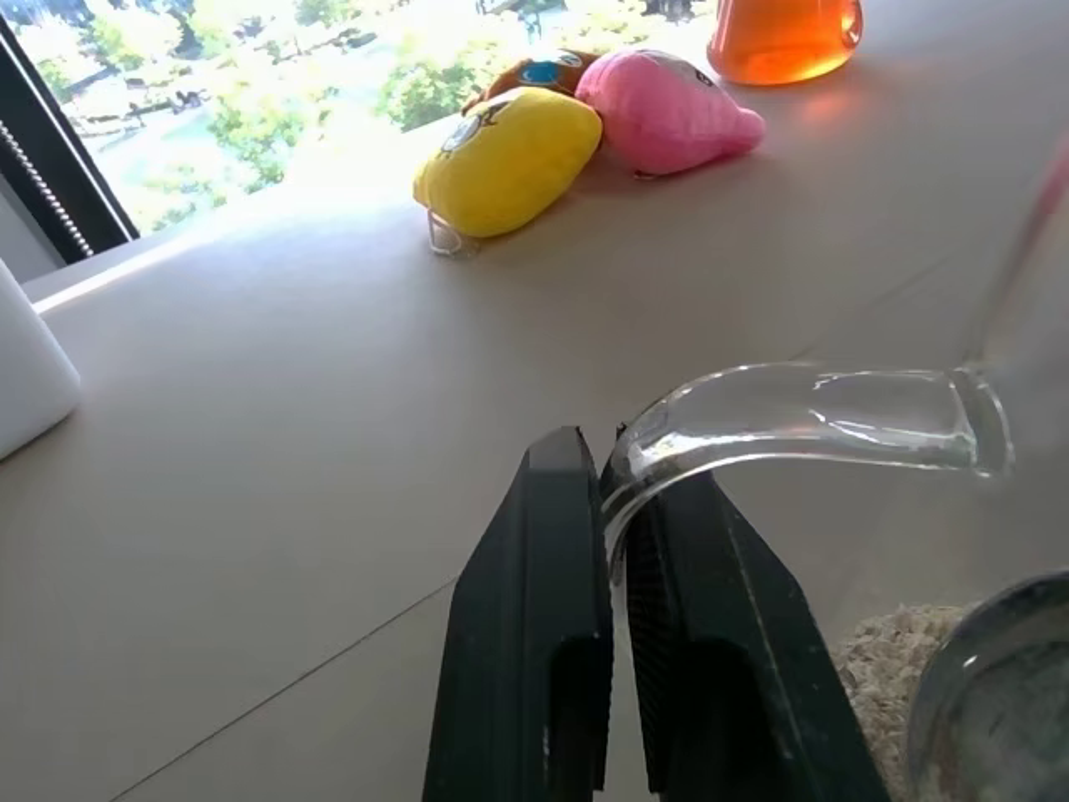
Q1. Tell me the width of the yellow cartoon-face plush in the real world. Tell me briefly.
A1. 3.3 in, roughly.

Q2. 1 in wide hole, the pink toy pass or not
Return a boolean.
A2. False

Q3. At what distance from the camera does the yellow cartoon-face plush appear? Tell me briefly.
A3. It's 12.5 in away.

